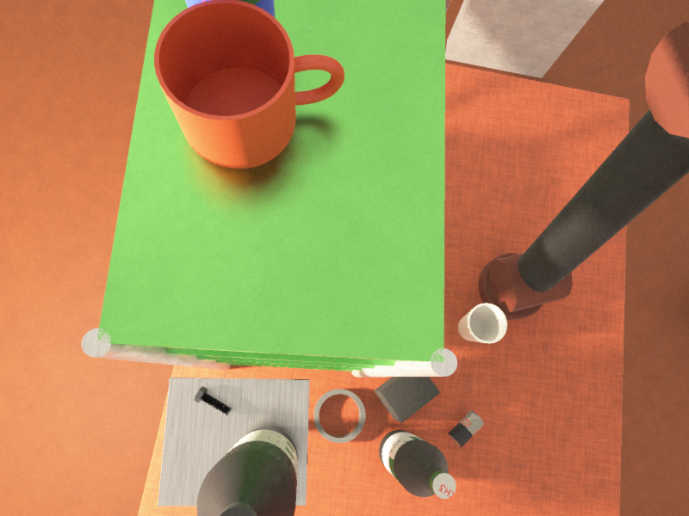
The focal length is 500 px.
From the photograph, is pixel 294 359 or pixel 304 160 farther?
pixel 294 359

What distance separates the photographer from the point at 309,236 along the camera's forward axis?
0.378 m

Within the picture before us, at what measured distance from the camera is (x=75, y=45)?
193.7 centimetres

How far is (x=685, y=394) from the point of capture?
5.941ft

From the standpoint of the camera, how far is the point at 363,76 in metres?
0.413

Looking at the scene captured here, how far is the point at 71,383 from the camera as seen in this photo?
165.0cm

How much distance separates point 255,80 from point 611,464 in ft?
3.134

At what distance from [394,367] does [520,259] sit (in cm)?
46.0

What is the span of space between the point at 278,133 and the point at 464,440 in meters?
0.734

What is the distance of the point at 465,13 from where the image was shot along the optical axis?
70.68 inches

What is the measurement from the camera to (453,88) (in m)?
1.105

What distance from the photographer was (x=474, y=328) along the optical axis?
97.7 centimetres

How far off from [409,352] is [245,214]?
0.524 ft

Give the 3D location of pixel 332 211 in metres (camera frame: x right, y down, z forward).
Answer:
(-0.010, -0.035, 0.384)

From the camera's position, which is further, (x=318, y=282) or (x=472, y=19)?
(x=472, y=19)

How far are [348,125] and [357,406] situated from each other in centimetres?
64.7

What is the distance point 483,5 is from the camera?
1747 mm

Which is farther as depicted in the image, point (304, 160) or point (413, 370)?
point (413, 370)

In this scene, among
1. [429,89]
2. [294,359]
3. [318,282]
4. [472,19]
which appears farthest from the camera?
[472,19]

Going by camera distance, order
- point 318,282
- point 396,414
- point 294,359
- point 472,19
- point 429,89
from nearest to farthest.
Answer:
1. point 318,282
2. point 429,89
3. point 294,359
4. point 396,414
5. point 472,19

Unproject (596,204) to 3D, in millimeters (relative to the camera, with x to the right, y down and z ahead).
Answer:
(318, -68, 630)

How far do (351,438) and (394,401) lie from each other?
109mm

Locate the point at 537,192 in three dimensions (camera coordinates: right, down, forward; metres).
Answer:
(0.412, -0.140, 1.062)
